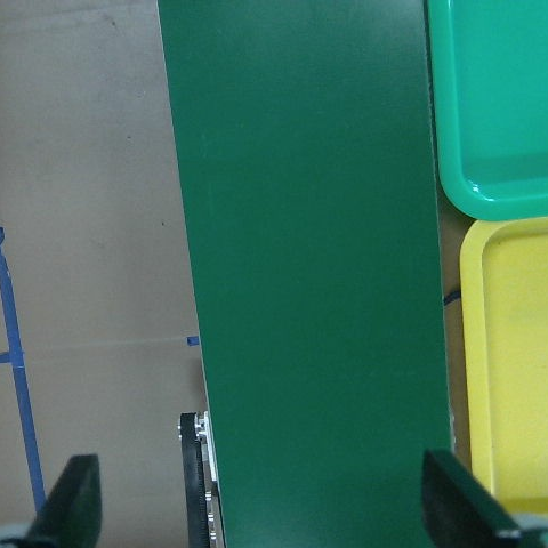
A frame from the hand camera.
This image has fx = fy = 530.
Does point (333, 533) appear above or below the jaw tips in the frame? Below.
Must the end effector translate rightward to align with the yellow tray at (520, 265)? Yes.
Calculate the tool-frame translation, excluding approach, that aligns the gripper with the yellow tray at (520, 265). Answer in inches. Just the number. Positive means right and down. [7.9, -1.8]
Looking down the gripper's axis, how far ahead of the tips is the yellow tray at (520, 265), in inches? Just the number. 8.6
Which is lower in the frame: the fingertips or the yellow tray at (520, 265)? The fingertips.
